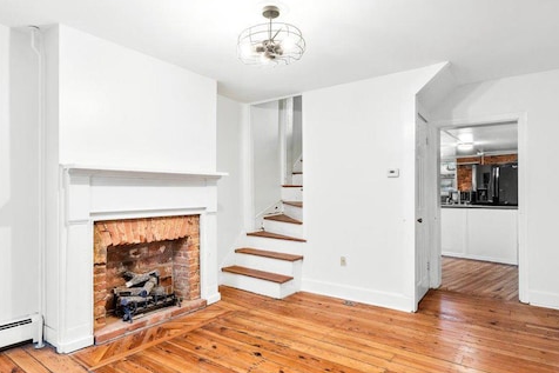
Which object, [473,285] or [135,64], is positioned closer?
[135,64]

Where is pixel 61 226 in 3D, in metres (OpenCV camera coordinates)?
(-1.60, 0.29, 2.55)

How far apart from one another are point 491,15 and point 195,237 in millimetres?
3130

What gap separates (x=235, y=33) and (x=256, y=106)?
2.27 m

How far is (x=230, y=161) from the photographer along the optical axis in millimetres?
4684

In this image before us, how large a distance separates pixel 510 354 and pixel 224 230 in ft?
10.5

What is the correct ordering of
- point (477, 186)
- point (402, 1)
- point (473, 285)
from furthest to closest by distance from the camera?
1. point (477, 186)
2. point (473, 285)
3. point (402, 1)

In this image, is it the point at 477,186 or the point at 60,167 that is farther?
the point at 477,186

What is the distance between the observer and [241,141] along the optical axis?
4.86 metres

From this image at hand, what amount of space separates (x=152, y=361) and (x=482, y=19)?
3391mm

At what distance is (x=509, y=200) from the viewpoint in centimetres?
738

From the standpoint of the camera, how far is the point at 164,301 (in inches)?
133

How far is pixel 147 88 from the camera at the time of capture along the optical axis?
3149 millimetres

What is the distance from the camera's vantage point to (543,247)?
12.1 feet

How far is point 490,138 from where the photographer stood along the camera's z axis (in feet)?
23.7

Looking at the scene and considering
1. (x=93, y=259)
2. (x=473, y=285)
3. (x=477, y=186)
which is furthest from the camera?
(x=477, y=186)

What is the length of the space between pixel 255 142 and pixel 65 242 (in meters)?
2.93

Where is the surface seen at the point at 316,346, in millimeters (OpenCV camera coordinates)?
(287, 1245, 2742)

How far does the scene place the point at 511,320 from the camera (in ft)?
10.9

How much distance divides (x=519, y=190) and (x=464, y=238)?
2.82m

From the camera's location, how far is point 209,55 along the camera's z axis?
3161mm

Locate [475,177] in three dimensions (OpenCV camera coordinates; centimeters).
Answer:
(482, -23, 869)

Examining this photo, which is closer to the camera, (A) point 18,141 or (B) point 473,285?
(A) point 18,141
